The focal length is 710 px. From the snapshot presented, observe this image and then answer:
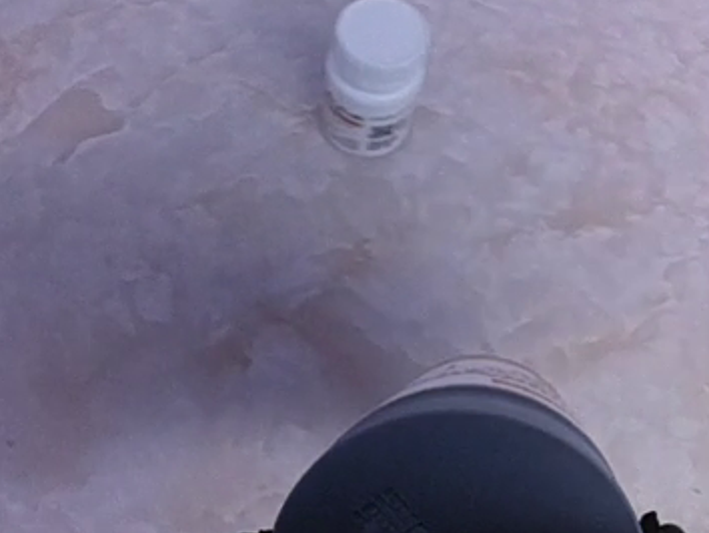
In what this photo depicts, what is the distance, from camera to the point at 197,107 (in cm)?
26.3

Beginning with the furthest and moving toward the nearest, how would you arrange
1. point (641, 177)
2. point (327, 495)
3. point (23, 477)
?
point (641, 177)
point (23, 477)
point (327, 495)

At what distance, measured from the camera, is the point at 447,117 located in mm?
272

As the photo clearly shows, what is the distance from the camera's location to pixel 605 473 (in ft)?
0.270

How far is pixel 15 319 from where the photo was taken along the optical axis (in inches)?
9.10

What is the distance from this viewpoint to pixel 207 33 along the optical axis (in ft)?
0.901

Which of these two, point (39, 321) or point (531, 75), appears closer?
point (39, 321)

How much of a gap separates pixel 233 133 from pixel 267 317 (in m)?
0.072

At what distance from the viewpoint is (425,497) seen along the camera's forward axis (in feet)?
0.283

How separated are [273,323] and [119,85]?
113 mm

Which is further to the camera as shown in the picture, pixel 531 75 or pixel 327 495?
pixel 531 75

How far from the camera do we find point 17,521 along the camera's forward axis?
21.0 cm

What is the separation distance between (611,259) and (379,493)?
199mm

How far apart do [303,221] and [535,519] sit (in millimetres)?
181

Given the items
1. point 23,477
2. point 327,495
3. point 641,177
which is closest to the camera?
point 327,495

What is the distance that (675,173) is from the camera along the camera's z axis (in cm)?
27.5

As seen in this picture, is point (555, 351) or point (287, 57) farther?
point (287, 57)

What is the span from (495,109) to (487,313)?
85 millimetres

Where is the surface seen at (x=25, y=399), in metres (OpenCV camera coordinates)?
(-0.113, 0.046, 0.223)

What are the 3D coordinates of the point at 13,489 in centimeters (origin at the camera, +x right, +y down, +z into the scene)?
(-11.6, 7.5, 21.3)

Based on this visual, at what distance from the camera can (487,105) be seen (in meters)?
0.276

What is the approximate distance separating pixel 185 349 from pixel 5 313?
0.068 m

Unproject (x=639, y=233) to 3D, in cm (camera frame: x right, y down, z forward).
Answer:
(11.2, -1.2, 26.4)
